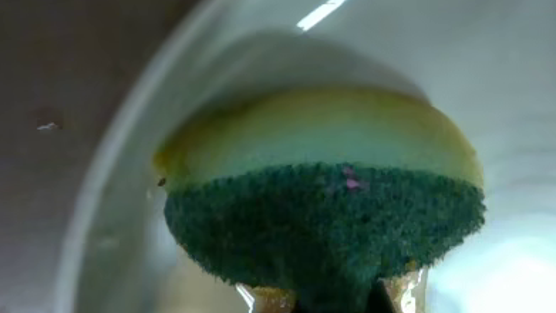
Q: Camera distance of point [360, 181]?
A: 2.9 in
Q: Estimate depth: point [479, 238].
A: 3.8 in
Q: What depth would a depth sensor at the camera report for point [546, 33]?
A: 3.3 in
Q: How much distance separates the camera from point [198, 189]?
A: 3.2 in
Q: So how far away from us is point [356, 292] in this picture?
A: 3.0 in
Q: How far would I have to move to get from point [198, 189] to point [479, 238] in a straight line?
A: 2.4 in
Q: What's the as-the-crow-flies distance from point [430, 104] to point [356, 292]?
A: 1.5 in
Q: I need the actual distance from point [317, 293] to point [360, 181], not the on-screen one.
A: 0.8 in
